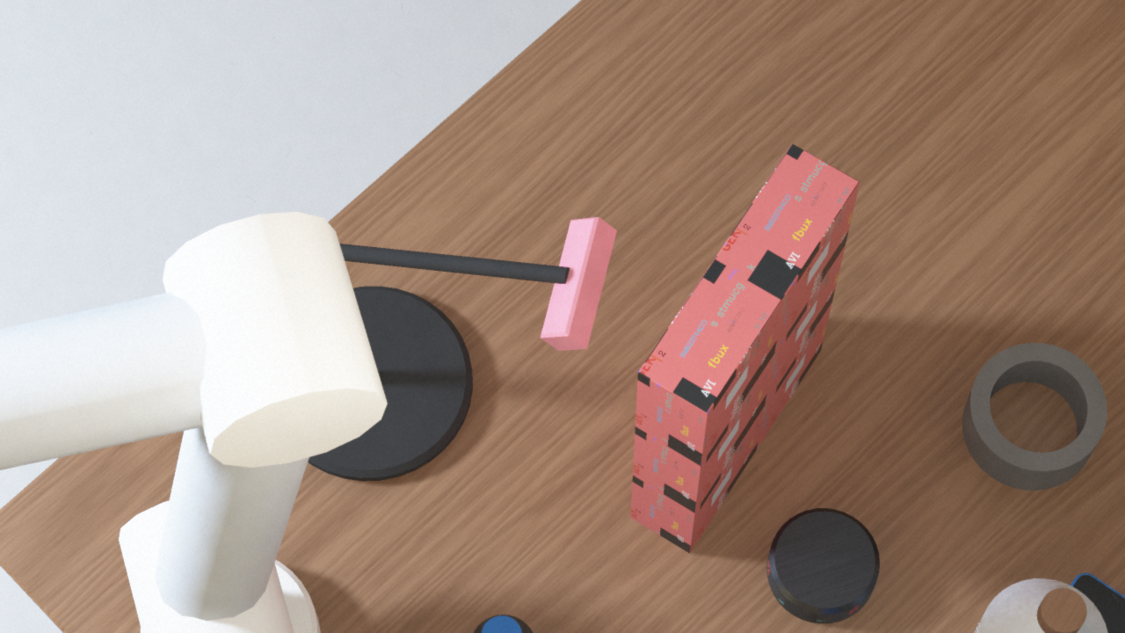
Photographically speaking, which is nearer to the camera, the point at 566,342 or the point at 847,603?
the point at 566,342

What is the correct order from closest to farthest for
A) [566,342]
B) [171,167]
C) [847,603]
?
1. [566,342]
2. [847,603]
3. [171,167]

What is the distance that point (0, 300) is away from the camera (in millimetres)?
3054

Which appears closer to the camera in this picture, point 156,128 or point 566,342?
point 566,342

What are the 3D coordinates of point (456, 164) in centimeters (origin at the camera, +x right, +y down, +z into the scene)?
(-8.8, -12.6, 215.6)

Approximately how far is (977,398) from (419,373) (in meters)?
0.440

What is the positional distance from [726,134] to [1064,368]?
0.347 metres

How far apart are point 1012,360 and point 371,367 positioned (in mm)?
734

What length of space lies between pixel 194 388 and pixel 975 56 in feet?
3.140

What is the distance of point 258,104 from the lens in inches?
123.86

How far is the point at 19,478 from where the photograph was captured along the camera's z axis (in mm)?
2972

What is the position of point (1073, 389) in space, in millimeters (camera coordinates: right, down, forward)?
(402, 58, 2046)

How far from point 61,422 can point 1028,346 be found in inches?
34.36

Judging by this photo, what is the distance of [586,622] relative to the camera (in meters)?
2.010

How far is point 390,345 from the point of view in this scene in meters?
2.077

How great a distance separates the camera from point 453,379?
2.066 m

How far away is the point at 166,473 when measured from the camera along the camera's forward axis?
2058mm

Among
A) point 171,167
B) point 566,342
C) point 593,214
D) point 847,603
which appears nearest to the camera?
point 566,342

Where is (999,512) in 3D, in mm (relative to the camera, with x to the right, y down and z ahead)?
(343, 154, 2040)

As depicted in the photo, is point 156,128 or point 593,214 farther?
point 156,128

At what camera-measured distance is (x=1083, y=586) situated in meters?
2.008

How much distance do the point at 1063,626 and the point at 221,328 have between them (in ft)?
1.973

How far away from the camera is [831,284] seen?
1.938 meters
